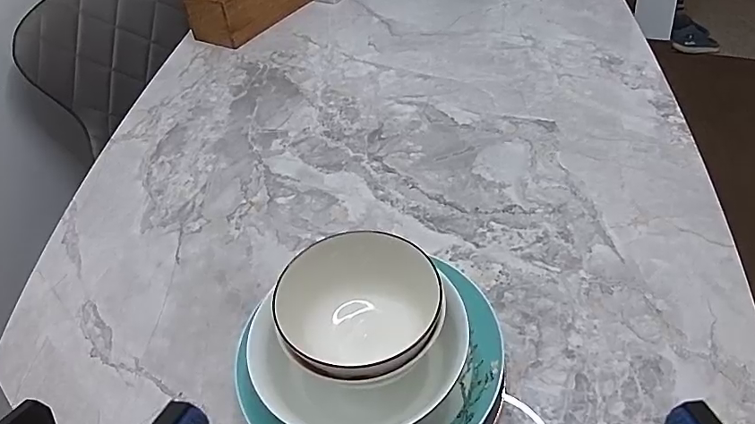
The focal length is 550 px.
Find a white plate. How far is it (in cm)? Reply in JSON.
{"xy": [325, 409], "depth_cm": 35.1}
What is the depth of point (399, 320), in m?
0.364
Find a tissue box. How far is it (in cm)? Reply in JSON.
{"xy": [226, 13], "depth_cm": 78.1}
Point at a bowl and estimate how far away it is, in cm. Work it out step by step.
Position in the image: (355, 300)
Opposite edges: (271, 305), (443, 305)
Span in pixels = 443 - 271 = 172 px
Actual span: about 12.0 cm
Distance = focal length * actual span / span in pixels = 550 * 12.0 / 172 = 38.4 cm
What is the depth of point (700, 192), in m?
0.572
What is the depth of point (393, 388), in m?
0.352
